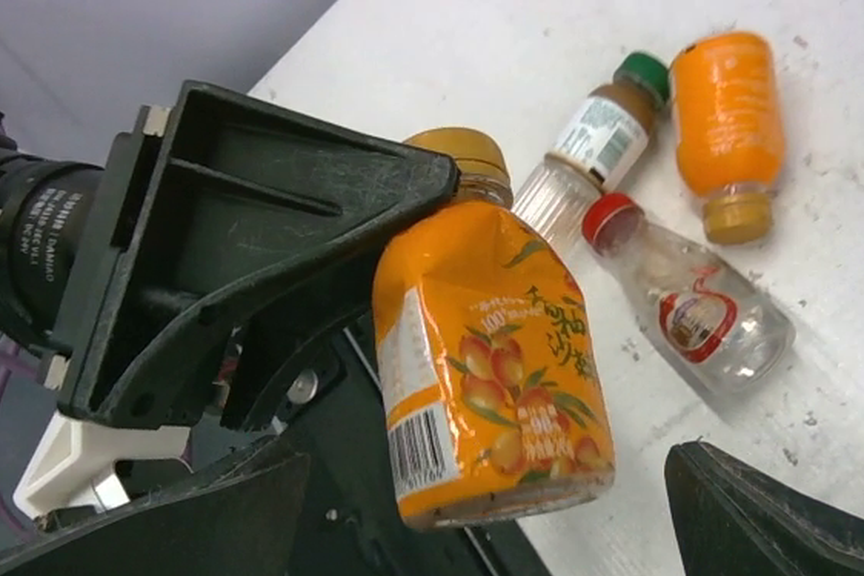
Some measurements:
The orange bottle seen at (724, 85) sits 15.2 in from the camera.
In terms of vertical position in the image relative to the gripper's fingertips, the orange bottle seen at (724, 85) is further up.
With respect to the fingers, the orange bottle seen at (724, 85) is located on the right.
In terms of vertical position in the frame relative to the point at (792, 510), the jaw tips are further up.
